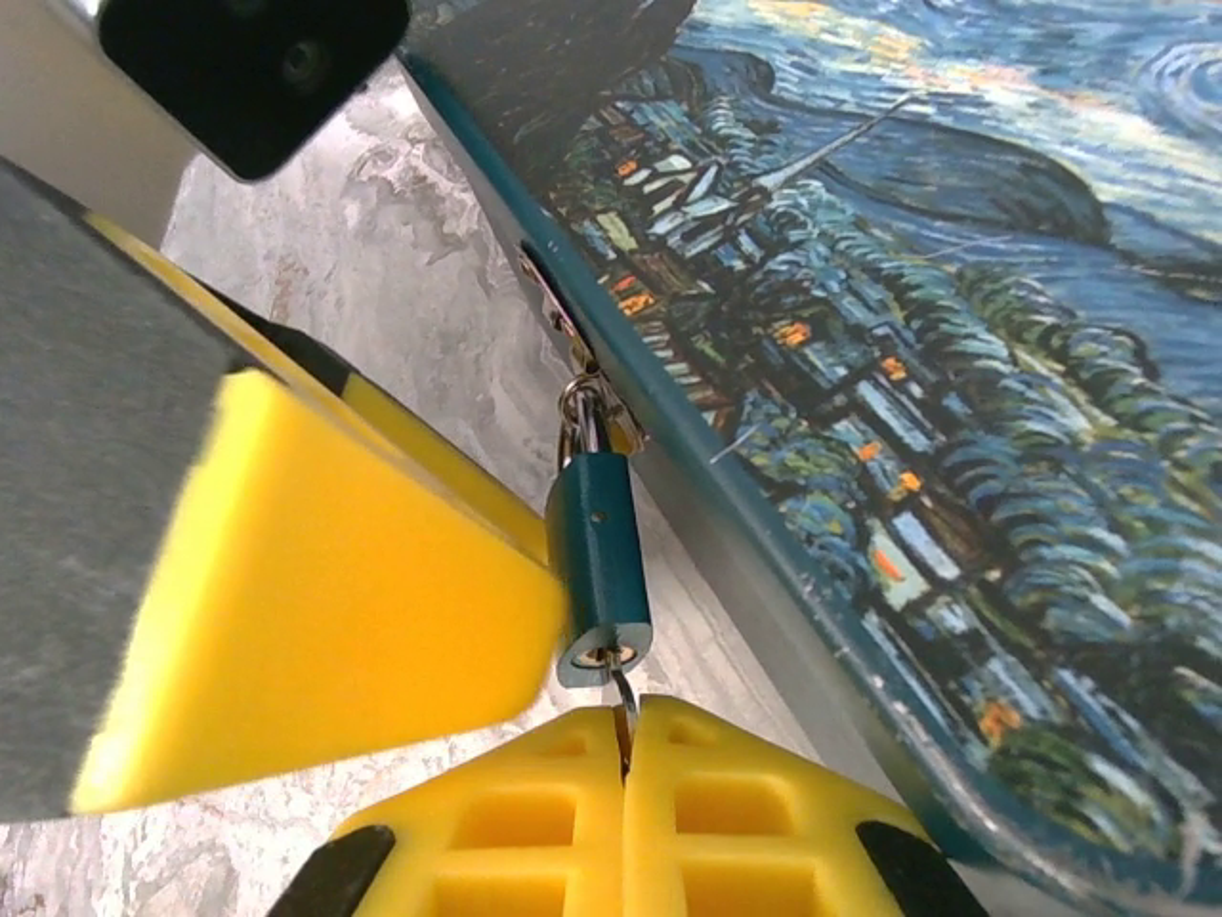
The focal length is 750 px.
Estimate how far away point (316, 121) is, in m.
0.134
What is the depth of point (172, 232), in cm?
39.5
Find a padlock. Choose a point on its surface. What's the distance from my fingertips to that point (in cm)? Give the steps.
Where the fingertips would meet: at (622, 741), depth: about 9.3 cm
Padlock: at (592, 516), depth: about 9.5 cm
Ahead = object depth - fingertip depth = 9.5 - 9.3 = 0.2 cm
Right of the fingertips: about -0.4 cm
Down from the fingertips: about -2.8 cm
Straight-line distance = sqrt(ahead^2 + right^2 + down^2) = sqrt(0.2^2 + (-0.4)^2 + (-2.8)^2) = 2.8 cm
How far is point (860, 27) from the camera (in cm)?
11.4
